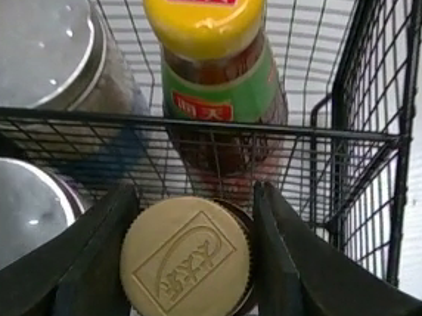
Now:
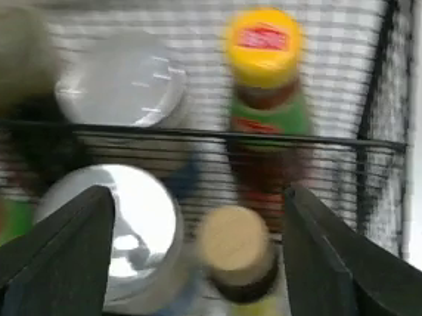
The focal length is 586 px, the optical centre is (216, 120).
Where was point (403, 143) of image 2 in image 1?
[399, 135]
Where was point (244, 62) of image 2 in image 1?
[178, 23]
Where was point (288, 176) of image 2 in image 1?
[249, 159]
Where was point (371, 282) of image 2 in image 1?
on the gripper
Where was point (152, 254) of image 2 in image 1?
hidden
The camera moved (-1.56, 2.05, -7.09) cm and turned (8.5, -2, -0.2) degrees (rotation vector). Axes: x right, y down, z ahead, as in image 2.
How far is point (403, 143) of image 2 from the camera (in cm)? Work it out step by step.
In image 1: (399, 135)
Lens distortion: small
Without the rotation = (399, 135) rotated by (-8.5, 2, 0.2) degrees = (425, 224)
Parallax in y = 224 - 143 = 81 px
Pixels from centre = 224 - 120 = 104 px
Depth = (focal length * move down - pixels from centre * move ahead) / parallax = (586 * 2.05 - 104 * (-7.09)) / 81 = (1201.3 - (-737.36)) / 81 = 1938.66 / 81 = 23.9 cm
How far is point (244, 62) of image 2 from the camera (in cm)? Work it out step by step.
In image 1: (178, 23)
Lens distortion: small
Without the rotation = (178, 23) rotated by (-8.5, 2, 0.2) degrees = (199, 111)
Parallax in y = 111 - 62 = 49 px
Pixels from centre = 111 - 120 = -9 px
Depth = (focal length * move down - pixels from centre * move ahead) / parallax = (586 * 2.05 - (-9) * (-7.09)) / 49 = (1201.3 - 63.81) / 49 = 1137.49 / 49 = 23.2 cm
